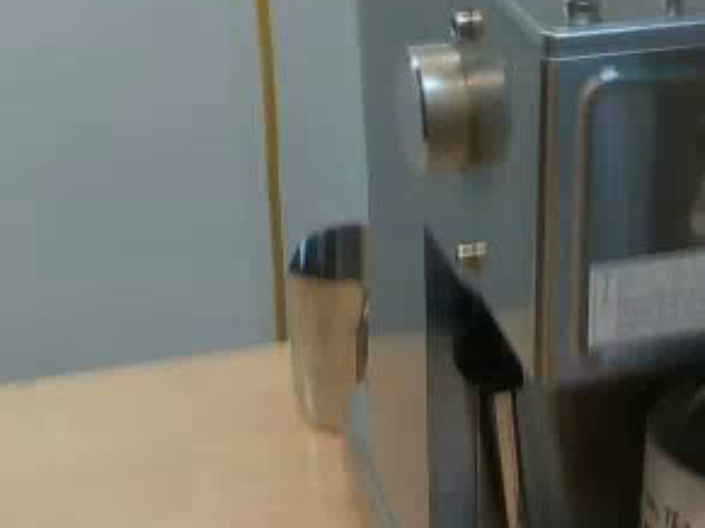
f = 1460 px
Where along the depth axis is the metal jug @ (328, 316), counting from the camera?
~73.8cm
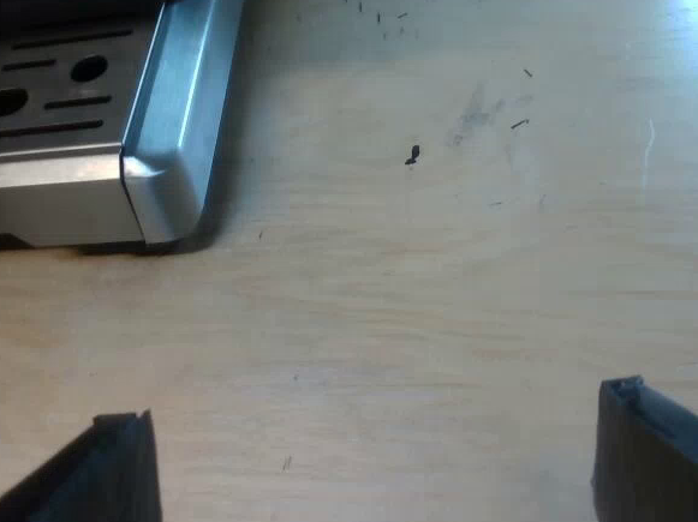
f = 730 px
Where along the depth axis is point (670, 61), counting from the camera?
~38.1cm
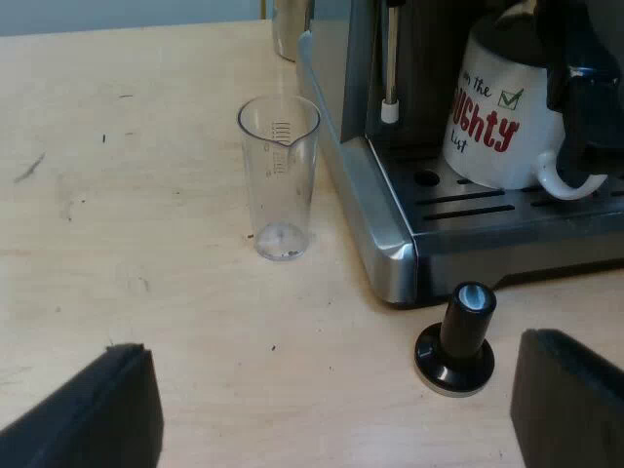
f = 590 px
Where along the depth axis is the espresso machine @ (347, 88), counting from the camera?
~42.8cm
